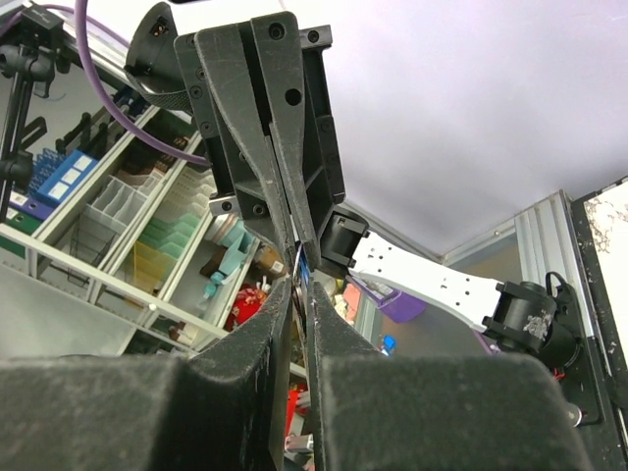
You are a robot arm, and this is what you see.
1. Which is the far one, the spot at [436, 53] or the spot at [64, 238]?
The spot at [64, 238].
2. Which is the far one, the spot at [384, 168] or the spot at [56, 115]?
The spot at [56, 115].
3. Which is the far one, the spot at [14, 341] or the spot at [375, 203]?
The spot at [14, 341].
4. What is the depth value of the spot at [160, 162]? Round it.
2.4 m.
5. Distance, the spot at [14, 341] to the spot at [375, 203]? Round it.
2.1 m.
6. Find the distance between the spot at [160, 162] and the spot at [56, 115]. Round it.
0.7 m.
